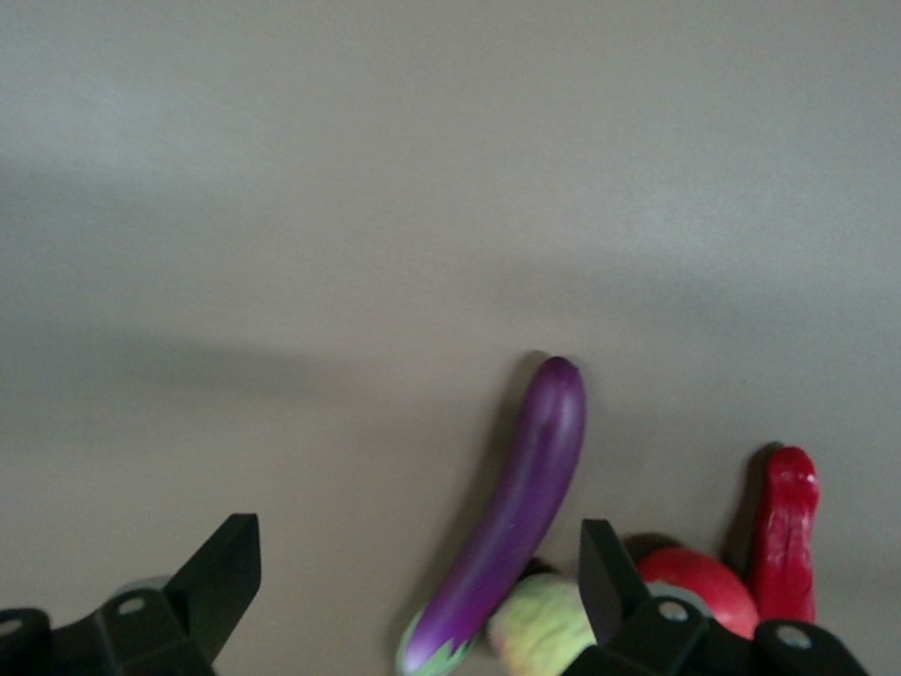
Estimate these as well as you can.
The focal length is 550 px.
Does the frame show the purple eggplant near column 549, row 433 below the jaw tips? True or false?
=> False
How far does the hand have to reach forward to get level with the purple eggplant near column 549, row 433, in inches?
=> 5.3 in
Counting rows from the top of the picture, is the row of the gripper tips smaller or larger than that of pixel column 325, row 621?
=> Smaller
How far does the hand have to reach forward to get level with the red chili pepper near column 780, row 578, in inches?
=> 6.8 in
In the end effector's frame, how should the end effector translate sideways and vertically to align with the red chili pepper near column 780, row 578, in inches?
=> Right 8.6 in; down 4.0 in
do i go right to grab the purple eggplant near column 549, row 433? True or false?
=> True
